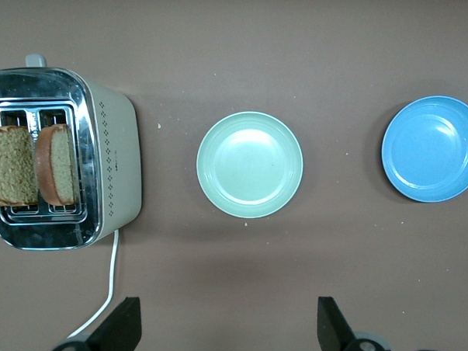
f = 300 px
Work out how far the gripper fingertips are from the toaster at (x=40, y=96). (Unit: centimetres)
39.2 centimetres

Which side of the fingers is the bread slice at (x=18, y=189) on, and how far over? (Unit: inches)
left 11.8 inches

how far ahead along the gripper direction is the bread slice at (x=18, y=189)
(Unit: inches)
9.4 inches

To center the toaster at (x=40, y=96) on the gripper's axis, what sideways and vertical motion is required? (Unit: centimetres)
left 26.3 centimetres, then up 16.3 centimetres

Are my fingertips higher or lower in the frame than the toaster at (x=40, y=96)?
lower

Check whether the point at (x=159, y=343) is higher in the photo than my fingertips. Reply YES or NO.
NO

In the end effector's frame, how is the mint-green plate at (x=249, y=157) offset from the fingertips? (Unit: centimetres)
right 1.0 centimetres, then up 8.7 centimetres, then forward 42.1 centimetres

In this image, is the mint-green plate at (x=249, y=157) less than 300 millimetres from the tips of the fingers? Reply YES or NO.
NO

